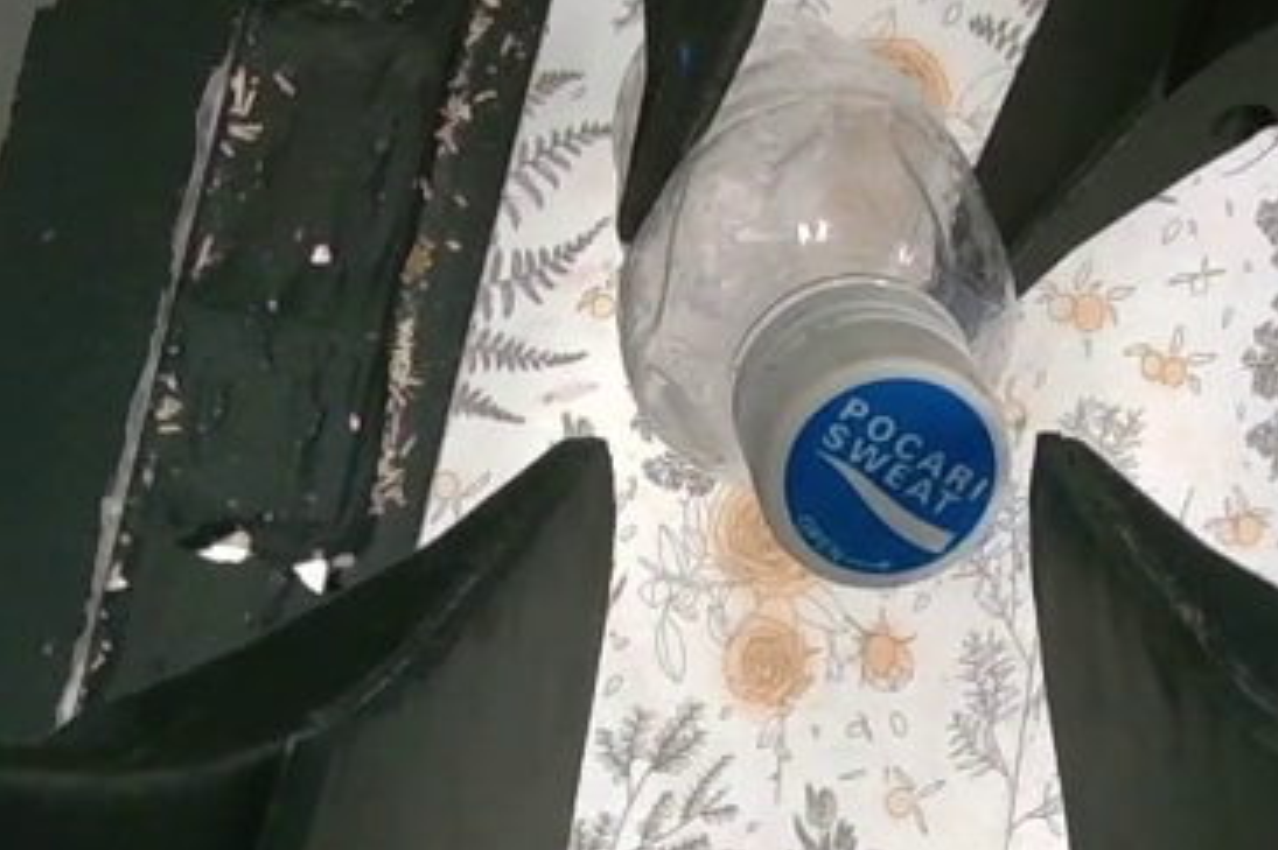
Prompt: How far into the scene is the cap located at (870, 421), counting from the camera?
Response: 15.4 cm

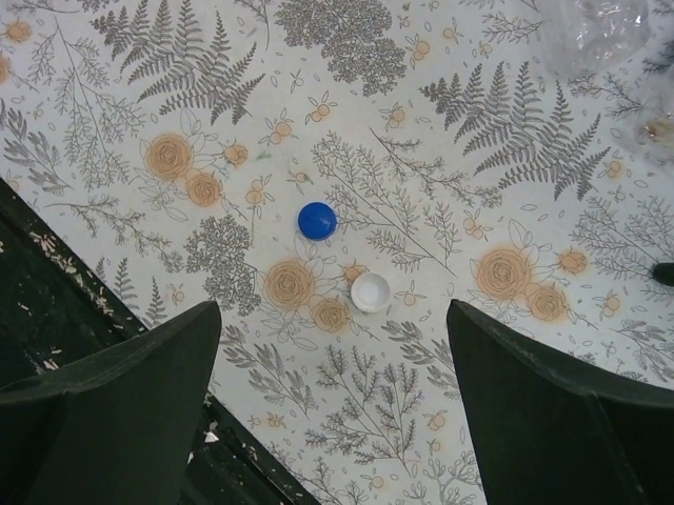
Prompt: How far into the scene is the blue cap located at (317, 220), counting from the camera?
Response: 32.4 cm

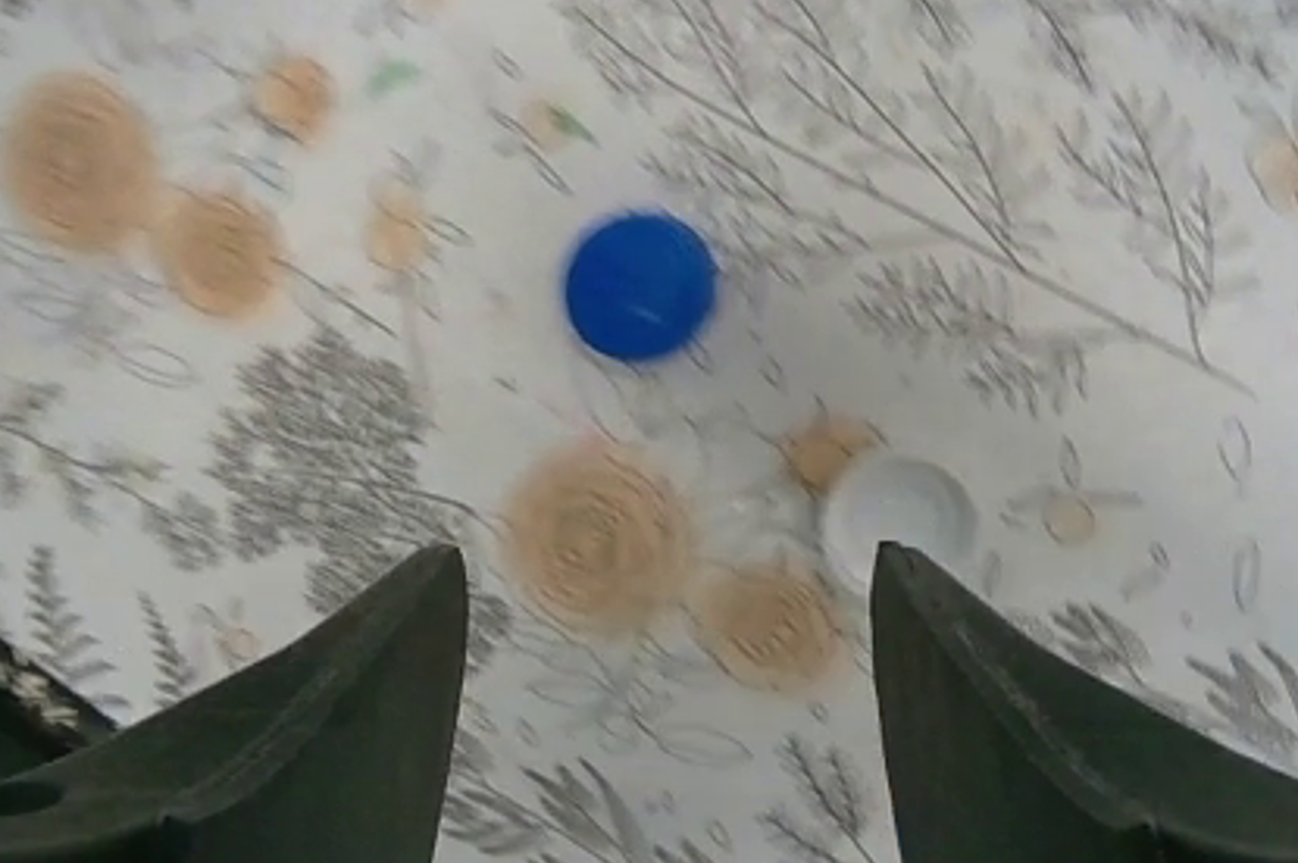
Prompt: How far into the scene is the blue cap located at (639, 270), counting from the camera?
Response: 24.1 cm

